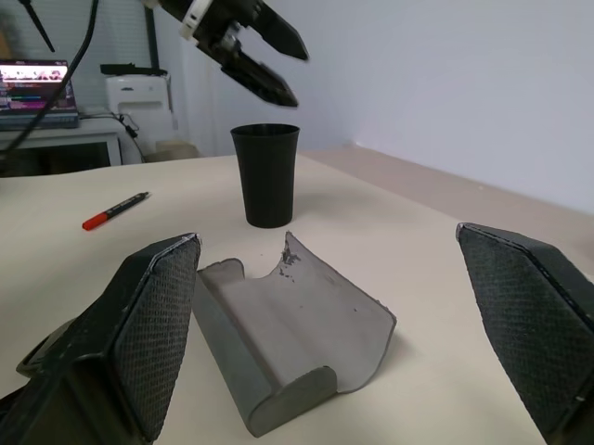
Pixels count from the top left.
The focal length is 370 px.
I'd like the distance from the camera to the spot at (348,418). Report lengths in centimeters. 22.8 centimetres
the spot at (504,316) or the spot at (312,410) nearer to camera The spot at (504,316)
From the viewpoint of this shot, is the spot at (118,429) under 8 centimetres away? Yep
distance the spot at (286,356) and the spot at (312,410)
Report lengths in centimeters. 4.6 centimetres
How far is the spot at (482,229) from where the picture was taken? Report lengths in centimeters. 9.0 centimetres
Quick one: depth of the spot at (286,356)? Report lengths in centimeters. 27.1 centimetres
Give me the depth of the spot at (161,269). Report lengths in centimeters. 7.5 centimetres
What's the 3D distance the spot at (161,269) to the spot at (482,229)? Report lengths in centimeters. 7.5 centimetres
